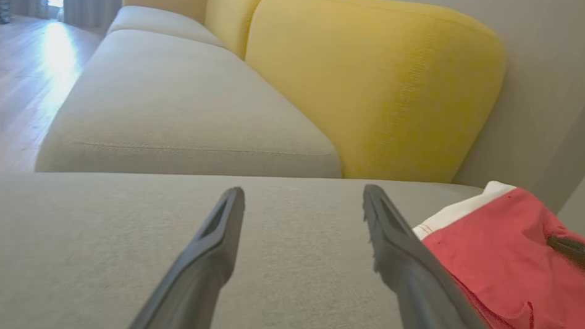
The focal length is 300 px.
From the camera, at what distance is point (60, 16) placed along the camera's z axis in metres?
2.796

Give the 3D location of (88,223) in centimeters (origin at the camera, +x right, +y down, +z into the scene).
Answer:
(-17.4, 5.0, 25.7)

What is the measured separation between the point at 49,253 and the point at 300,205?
0.236 metres

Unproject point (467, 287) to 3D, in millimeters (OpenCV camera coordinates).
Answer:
(142, 101, 236)

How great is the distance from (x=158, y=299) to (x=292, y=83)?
994 mm

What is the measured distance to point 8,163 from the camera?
2.875ft

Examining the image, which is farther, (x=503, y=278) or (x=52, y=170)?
(x=52, y=170)

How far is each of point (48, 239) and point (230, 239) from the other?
0.229 metres

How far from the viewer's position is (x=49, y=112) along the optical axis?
47.82 inches

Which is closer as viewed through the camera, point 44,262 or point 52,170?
point 44,262

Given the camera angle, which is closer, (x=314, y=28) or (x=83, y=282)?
(x=83, y=282)

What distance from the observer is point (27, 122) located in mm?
1108

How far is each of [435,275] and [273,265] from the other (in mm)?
205

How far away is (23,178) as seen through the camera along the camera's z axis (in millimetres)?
301

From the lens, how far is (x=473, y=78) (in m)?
0.627

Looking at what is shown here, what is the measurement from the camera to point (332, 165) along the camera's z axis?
0.693 metres

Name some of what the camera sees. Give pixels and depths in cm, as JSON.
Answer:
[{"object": "grey panel", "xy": [523, 26], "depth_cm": 66.7}, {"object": "yellow backrest", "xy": [375, 82], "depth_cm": 65.3}, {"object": "garment", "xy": [523, 279], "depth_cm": 24.4}]

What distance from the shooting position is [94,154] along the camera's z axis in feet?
1.516
